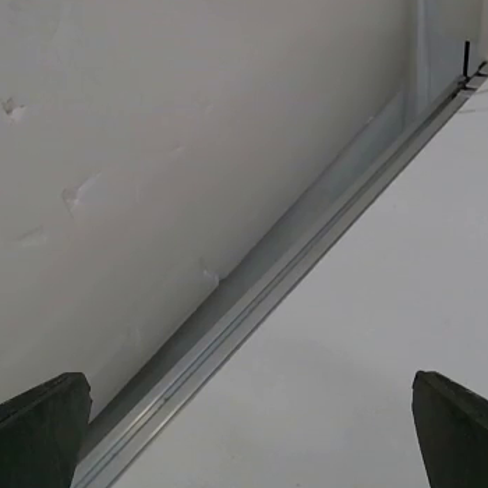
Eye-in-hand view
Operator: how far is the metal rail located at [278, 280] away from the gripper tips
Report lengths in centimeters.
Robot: 25.3 centimetres
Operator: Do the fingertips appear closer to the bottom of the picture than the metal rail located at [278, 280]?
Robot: yes
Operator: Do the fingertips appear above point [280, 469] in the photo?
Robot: yes
